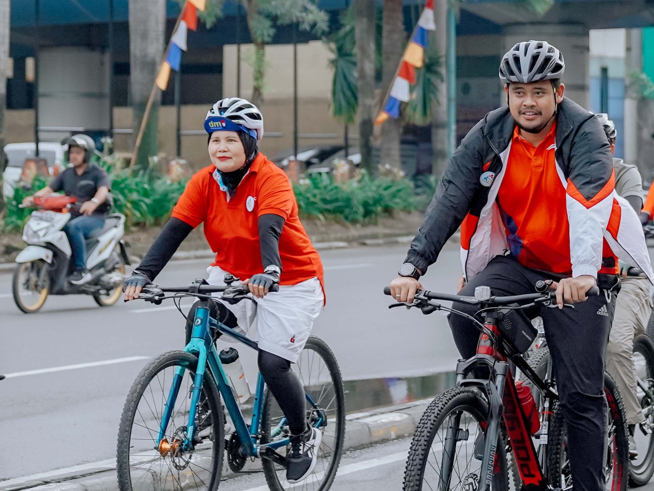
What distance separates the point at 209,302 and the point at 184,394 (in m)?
0.40

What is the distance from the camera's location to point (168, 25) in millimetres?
53366

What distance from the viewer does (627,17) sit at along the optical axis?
42098 millimetres

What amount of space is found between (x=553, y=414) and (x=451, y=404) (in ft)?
2.34

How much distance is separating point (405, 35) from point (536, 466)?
129 ft

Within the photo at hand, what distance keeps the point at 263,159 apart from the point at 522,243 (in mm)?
1621

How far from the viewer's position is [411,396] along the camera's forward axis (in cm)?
1008

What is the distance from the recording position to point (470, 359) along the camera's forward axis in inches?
215

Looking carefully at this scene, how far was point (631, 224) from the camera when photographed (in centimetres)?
639

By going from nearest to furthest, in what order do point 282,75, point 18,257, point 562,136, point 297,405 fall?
point 562,136 < point 297,405 < point 18,257 < point 282,75

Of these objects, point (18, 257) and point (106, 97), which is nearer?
point (18, 257)

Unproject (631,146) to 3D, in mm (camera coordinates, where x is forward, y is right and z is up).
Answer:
(54177, 10122, 3290)

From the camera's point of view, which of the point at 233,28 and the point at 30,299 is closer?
the point at 30,299

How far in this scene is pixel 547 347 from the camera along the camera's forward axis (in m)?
6.02

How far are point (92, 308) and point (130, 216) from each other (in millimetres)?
8065

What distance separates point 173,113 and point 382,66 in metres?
24.7

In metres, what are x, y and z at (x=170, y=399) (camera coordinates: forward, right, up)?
(6.46, -0.61, -0.60)

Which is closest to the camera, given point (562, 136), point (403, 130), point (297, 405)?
point (562, 136)

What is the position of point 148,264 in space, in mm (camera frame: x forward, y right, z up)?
(6864, -731, -80)

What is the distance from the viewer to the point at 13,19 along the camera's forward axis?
51921 millimetres

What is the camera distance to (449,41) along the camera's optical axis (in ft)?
115

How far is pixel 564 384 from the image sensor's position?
5.68 m
